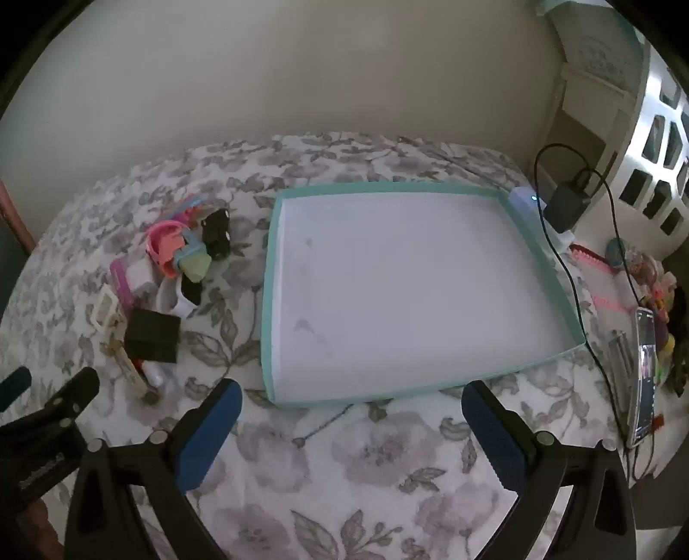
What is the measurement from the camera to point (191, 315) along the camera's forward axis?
23.5 cm

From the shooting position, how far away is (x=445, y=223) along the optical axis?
0.30 metres

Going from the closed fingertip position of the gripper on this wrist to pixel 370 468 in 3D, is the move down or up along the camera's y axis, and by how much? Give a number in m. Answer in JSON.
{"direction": "down", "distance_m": 0.085}

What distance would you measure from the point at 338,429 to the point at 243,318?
0.428 ft

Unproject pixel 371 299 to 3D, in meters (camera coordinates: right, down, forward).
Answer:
(0.020, -0.004, 0.242)

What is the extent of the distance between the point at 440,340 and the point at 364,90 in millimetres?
490

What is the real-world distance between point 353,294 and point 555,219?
297mm

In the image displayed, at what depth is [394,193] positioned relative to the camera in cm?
30.5

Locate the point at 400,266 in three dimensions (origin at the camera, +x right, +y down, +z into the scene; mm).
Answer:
(52, -37, 262)

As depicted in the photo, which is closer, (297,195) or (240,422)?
(240,422)

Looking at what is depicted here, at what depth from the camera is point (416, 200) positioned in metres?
0.31

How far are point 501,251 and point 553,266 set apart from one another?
0.296ft

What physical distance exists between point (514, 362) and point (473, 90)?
52.7cm

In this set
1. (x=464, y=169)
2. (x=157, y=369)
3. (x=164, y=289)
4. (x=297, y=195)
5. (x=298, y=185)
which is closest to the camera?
(x=157, y=369)

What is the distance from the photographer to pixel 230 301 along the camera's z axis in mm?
244

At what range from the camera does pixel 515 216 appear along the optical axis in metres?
0.28

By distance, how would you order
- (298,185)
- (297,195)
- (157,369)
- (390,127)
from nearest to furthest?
(157,369) < (297,195) < (298,185) < (390,127)

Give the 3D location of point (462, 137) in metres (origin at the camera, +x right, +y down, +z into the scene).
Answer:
(0.249, -0.366, 0.462)

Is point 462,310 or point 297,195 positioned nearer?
point 462,310

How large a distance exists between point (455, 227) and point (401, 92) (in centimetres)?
34.4

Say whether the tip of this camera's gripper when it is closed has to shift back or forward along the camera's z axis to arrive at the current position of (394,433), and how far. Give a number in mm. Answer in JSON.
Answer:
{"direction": "forward", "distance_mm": 54}

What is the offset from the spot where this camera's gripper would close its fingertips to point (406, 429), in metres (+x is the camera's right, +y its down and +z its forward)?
(0.043, 0.060, 0.055)

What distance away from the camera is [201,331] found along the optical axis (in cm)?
22.6

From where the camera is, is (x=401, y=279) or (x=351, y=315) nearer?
(x=351, y=315)

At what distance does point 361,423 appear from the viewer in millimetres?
188

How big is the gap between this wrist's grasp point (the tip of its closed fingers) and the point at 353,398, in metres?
0.06

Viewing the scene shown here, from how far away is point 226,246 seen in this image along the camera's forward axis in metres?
0.26
